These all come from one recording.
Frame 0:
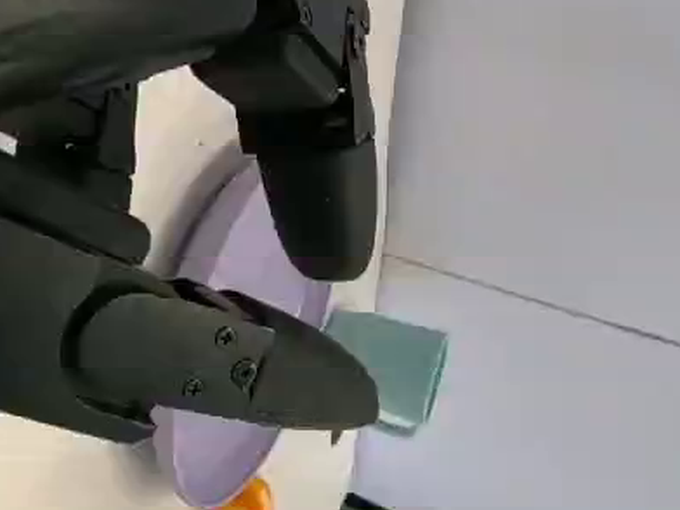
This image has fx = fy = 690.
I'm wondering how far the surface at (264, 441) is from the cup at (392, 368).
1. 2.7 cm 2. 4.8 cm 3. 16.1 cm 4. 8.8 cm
3
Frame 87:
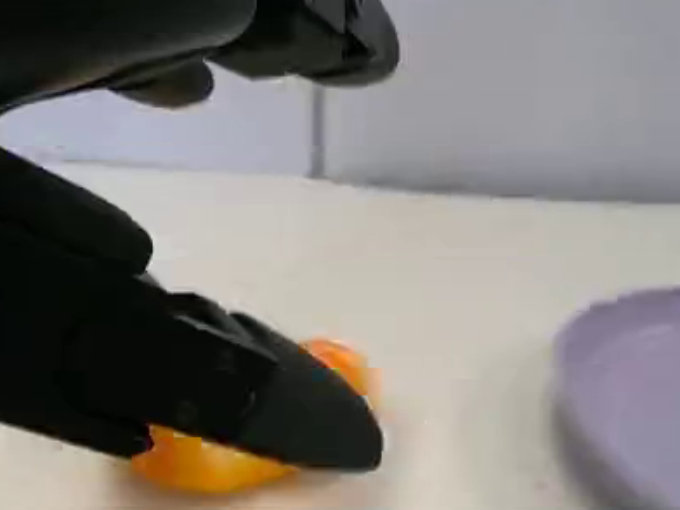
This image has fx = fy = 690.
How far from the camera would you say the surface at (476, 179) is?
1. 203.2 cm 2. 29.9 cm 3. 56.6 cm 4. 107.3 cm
3
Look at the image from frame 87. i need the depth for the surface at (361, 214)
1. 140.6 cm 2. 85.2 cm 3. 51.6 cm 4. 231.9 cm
3
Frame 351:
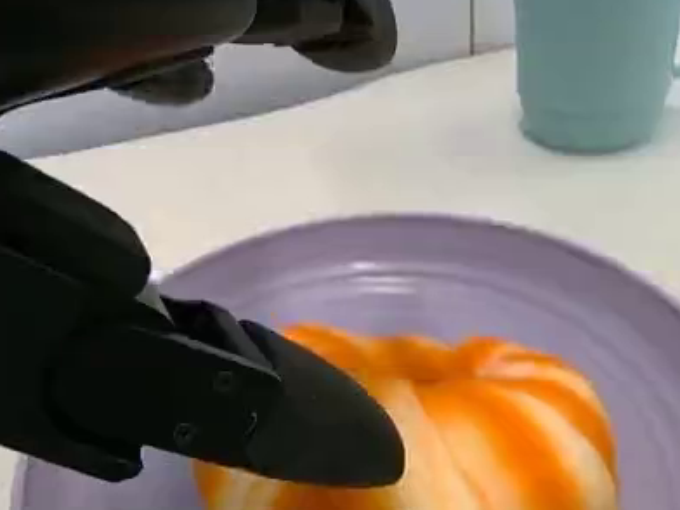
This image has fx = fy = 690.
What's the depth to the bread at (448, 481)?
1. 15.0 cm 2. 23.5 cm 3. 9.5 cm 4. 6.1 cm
1
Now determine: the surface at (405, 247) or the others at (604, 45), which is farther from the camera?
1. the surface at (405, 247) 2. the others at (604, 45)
2
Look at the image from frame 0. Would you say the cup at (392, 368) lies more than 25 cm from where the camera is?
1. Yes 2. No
1
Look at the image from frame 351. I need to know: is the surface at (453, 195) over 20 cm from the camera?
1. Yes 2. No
1
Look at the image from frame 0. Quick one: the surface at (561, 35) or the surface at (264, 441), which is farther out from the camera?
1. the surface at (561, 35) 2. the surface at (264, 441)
1
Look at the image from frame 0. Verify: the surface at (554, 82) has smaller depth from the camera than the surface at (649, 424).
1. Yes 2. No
1
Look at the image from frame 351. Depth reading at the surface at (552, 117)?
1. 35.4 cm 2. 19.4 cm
1
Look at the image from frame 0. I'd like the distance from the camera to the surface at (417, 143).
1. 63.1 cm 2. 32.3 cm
1
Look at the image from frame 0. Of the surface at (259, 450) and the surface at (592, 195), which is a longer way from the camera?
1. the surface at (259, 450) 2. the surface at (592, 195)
2
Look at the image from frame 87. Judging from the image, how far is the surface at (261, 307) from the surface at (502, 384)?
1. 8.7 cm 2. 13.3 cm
2
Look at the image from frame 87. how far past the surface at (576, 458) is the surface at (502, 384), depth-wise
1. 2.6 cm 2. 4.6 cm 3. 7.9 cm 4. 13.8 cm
2
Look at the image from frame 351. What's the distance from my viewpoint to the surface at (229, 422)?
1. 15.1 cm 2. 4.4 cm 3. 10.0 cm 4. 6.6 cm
3
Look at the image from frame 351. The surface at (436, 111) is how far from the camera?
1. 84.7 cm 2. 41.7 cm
2
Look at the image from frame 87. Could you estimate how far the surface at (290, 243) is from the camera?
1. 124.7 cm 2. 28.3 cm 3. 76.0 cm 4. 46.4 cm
4
